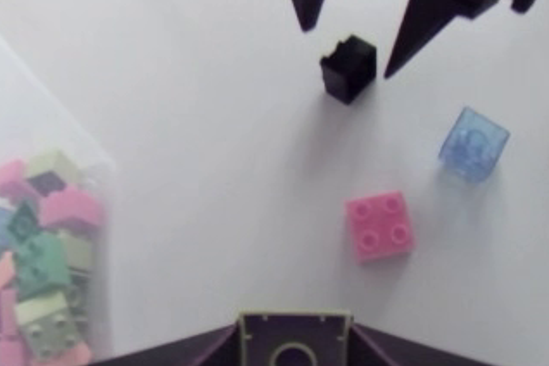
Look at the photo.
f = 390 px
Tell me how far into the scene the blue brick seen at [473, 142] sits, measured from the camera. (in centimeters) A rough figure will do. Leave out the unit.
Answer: 20
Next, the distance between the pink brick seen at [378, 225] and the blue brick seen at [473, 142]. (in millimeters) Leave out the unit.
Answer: 73
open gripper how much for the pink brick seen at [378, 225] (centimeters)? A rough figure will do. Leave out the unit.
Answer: 3
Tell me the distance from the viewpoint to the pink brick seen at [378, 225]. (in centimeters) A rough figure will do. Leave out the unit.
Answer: 20
